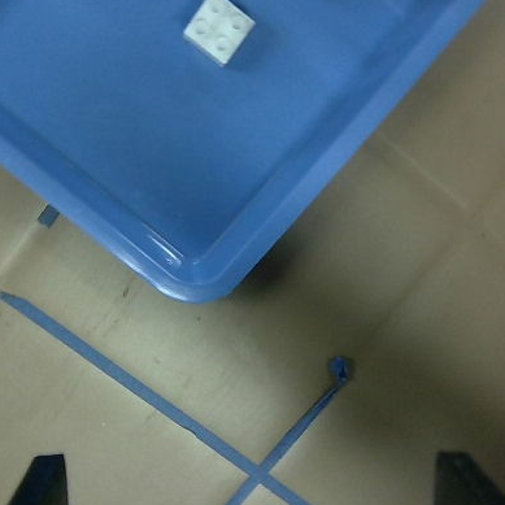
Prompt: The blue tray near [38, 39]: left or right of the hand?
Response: Left

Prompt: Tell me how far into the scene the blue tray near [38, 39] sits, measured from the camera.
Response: Around 16.0 inches

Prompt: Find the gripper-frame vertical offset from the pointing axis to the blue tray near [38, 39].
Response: Up 6.6 inches

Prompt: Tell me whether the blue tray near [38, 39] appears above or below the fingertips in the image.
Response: Above

